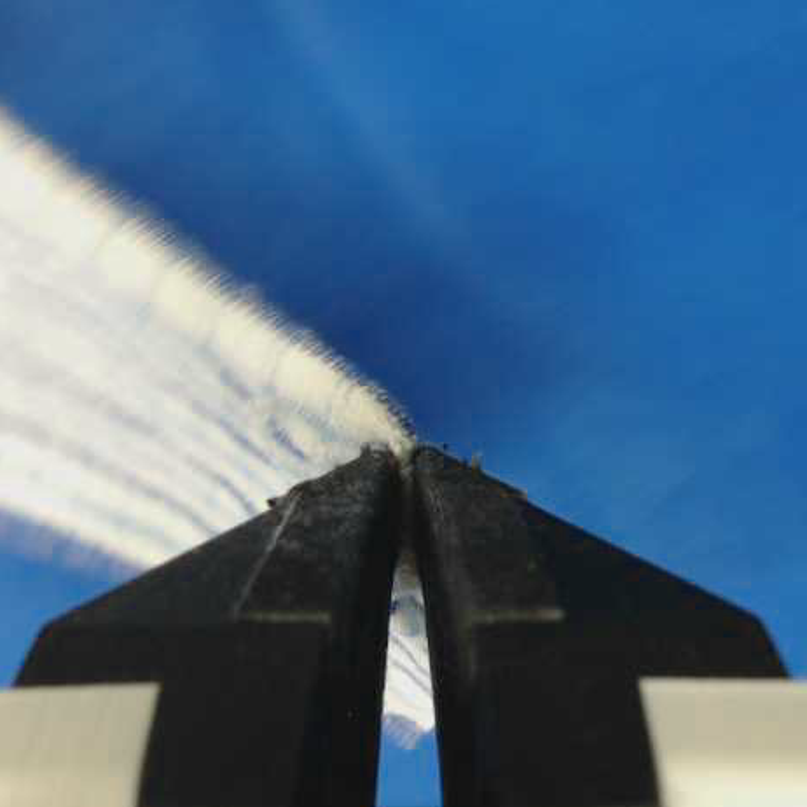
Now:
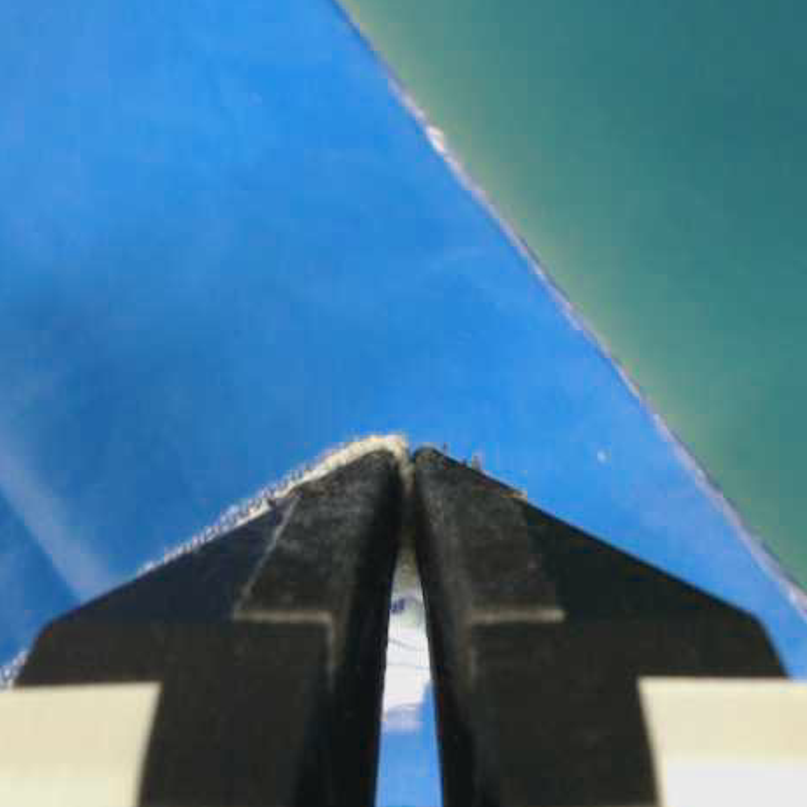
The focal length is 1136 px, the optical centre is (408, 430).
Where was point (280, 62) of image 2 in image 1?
out of view
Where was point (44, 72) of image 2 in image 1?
out of view
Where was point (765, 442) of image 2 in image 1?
out of view
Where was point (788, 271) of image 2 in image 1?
out of view
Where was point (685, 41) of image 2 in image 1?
out of view
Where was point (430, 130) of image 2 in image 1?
out of view
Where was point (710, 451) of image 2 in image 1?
out of view
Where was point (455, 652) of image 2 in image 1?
on the gripper
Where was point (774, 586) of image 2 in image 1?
out of view
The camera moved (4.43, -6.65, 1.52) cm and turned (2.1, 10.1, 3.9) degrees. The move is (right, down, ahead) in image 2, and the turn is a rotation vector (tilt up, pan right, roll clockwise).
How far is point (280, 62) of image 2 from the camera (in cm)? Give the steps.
Match in image 1: out of view, so can't triangulate
Estimated depth ~ 35.6 cm
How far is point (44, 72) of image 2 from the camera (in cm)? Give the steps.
Match in image 1: out of view, so can't triangulate
Estimated depth ~ 34.4 cm
